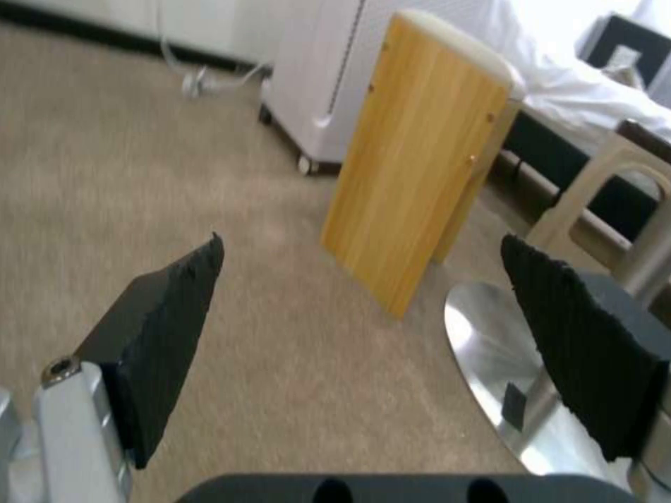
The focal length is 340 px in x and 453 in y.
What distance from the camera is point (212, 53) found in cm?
126.8

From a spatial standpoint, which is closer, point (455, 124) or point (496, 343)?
point (455, 124)

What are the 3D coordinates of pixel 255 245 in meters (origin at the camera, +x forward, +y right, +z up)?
(0.758, -0.178, 0.010)

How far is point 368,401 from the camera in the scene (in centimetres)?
60.4

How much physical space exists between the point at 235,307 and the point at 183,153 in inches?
16.72

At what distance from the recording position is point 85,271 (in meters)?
0.549

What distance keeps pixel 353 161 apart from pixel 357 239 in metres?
0.139

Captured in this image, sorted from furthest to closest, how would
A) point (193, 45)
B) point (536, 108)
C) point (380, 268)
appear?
point (536, 108) → point (193, 45) → point (380, 268)

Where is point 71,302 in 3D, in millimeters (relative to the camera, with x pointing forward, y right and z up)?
(507, -393, -57)

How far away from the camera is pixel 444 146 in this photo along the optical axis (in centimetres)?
66.7

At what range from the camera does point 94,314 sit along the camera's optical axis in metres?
0.509

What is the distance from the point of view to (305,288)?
735 millimetres

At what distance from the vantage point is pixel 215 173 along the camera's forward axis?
87.7 cm

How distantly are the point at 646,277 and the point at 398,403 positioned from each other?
0.577 metres

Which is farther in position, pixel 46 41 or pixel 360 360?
pixel 46 41

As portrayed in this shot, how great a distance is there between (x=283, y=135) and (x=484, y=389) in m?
0.865

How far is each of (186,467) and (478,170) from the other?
0.658 m

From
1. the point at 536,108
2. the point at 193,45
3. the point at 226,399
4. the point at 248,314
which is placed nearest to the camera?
the point at 226,399

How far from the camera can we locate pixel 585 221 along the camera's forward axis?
1391 mm

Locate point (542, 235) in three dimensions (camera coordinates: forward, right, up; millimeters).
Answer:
(1333, 814, 48)

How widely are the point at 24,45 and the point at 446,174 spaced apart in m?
1.098

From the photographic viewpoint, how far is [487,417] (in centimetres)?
70.0

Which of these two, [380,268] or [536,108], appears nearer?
[380,268]
